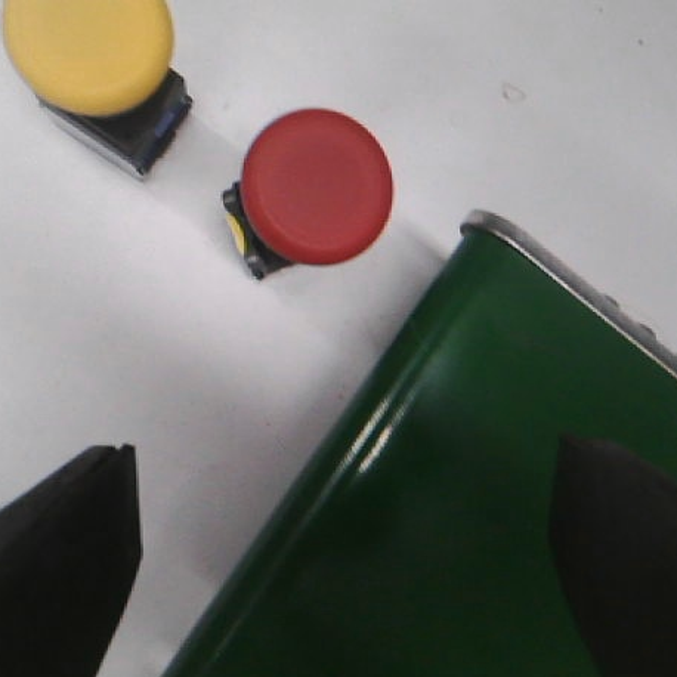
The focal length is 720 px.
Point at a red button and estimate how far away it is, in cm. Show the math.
Pixel: (317, 186)
Edges: (288, 112), (327, 265)
Size in the image = √((327 - 288)² + (265 - 112)²) = 158 px
Physical size ≈ 3.9 cm
Depth = focal length · physical size / size in the image = 720 · 3.9 / 158 = 17.8 cm
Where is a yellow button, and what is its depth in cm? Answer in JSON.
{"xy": [87, 50], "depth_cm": 17.0}
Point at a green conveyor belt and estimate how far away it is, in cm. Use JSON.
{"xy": [463, 518], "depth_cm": 19.0}
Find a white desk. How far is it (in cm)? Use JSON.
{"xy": [50, 340], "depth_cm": 23.8}
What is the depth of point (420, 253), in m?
0.26
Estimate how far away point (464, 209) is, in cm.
26.6
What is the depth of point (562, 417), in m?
0.20
